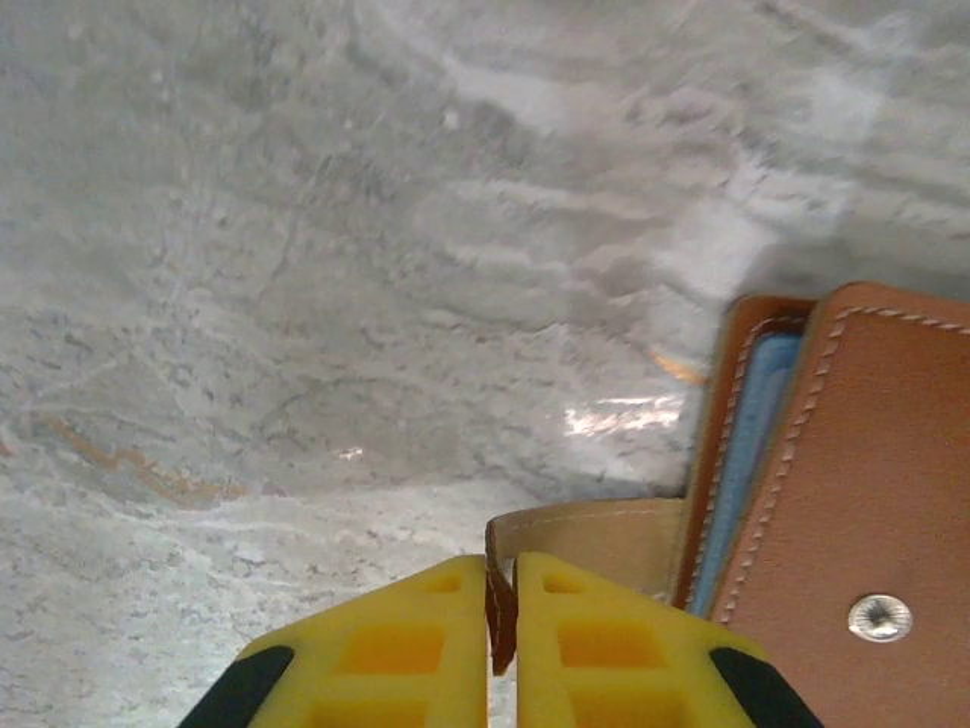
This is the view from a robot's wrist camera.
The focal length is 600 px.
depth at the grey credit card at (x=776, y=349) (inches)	3.7
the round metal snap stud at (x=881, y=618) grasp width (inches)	0.4
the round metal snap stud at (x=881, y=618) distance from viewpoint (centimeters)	10.4
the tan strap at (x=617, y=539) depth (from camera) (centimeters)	11.3
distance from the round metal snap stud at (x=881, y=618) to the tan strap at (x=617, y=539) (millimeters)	47
